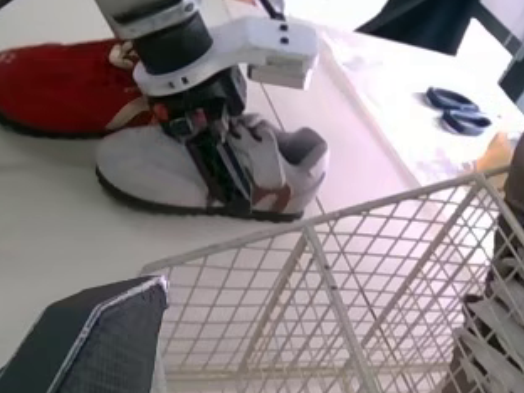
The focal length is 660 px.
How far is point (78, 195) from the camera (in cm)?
43.8
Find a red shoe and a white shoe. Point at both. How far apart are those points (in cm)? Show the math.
Red shoe: pixel (46, 91), depth: about 43.8 cm
White shoe: pixel (146, 170), depth: about 43.5 cm
Gap across the image: about 8.7 cm
Depth gap = 43.8 - 43.5 = 0.3 cm
Distance = sqrt(gap across the image^2 + depth gap^2) = sqrt(8.7^2 + 0.3^2) = 8.7 cm
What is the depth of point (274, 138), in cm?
46.4
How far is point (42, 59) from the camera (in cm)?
44.2
